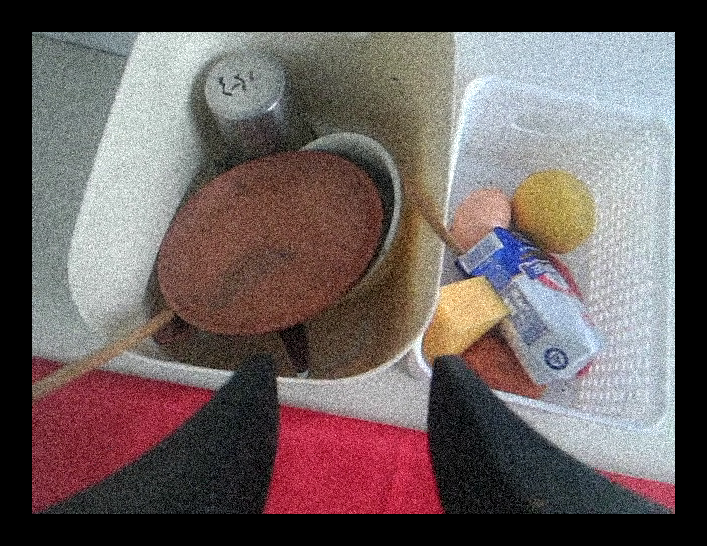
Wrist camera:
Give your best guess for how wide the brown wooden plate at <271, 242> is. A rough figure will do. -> around 15 centimetres
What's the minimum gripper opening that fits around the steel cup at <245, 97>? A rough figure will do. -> around 5 centimetres
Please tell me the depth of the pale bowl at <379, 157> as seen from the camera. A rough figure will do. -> around 31 centimetres
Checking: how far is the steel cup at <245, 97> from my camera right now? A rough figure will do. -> around 33 centimetres
